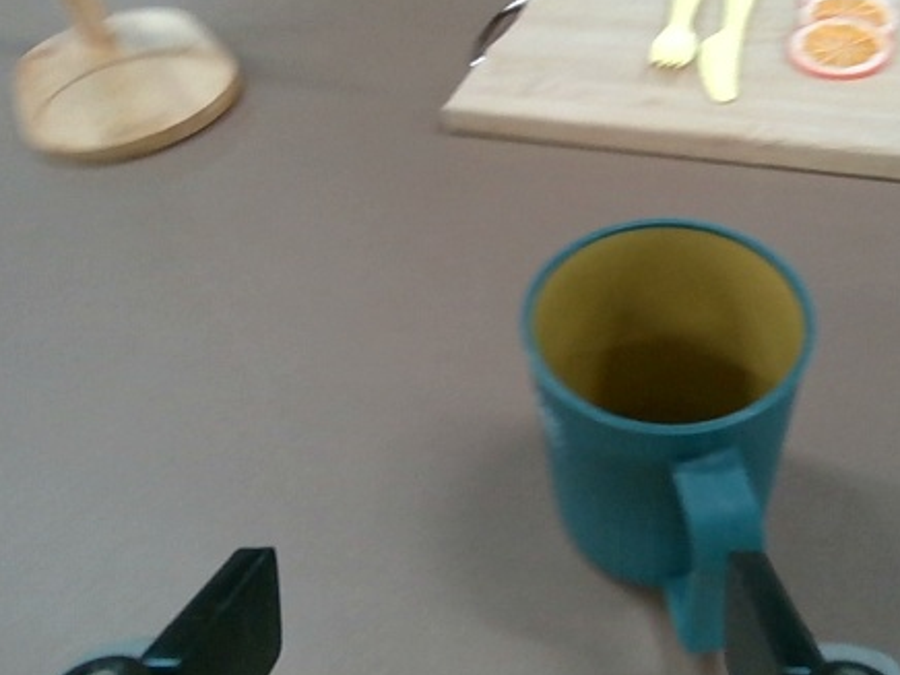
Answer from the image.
> How long would the teal cup be if I held it up to a ruler? (in inches) A rough figure will do.
About 5 inches, I think.
> What would you say the width of the teal cup is? (in inches) A rough figure will do.
Close to 3 inches.
